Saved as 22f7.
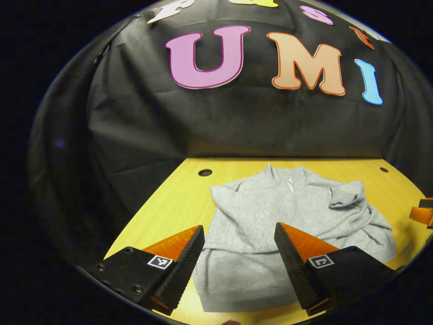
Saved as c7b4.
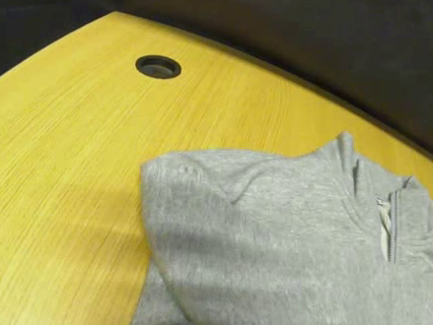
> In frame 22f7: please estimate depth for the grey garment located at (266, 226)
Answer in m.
roughly 0.236 meters
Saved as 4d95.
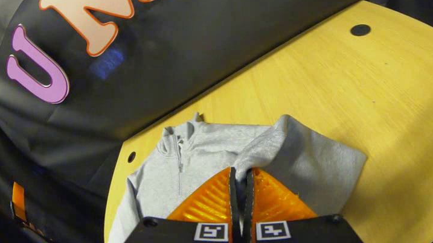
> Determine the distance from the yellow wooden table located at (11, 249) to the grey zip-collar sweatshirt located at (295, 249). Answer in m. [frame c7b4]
roughly 0.206 meters
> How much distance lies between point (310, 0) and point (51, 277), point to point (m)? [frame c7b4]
roughly 0.413 meters
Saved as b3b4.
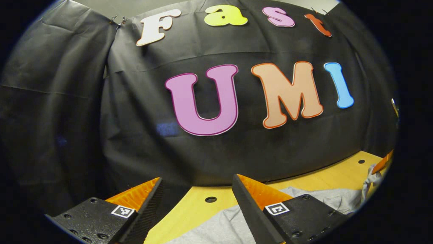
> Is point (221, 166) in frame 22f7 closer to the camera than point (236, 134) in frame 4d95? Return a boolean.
false
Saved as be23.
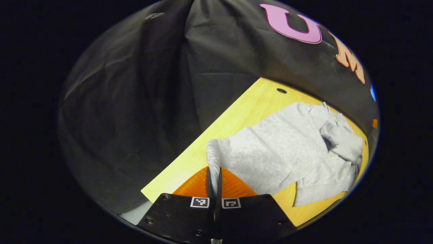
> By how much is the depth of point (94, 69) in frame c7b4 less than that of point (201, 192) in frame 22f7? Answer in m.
0.081 meters
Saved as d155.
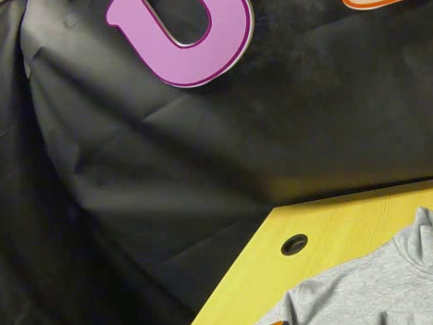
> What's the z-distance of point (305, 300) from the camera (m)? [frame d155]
roughly 0.323 meters
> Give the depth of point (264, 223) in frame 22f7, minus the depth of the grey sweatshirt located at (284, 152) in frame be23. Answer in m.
0.054 meters
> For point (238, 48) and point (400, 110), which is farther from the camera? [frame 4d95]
point (238, 48)
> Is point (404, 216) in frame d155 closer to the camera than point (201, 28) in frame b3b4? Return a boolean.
true
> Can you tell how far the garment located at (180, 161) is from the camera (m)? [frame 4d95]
roughly 0.464 meters
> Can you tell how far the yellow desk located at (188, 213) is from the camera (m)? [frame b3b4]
roughly 0.415 meters
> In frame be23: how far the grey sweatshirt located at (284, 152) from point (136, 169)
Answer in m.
roughly 0.604 meters
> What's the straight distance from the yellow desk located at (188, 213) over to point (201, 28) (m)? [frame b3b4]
roughly 1.026 meters
